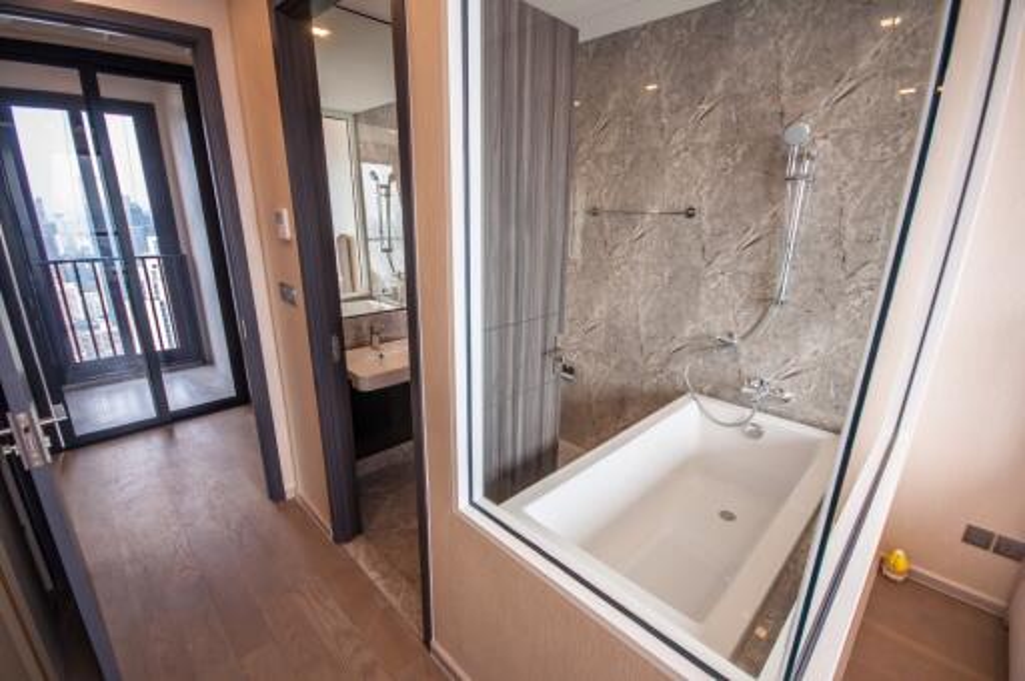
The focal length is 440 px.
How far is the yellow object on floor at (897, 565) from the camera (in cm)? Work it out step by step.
Edges: (895, 548), (895, 581)
Real size ~ 14.3 cm
Size in pixels = 581 - 548 = 33 px
Depth = focal length * real size / size in pixels = 440 * 14.3 / 33 = 190.7 cm
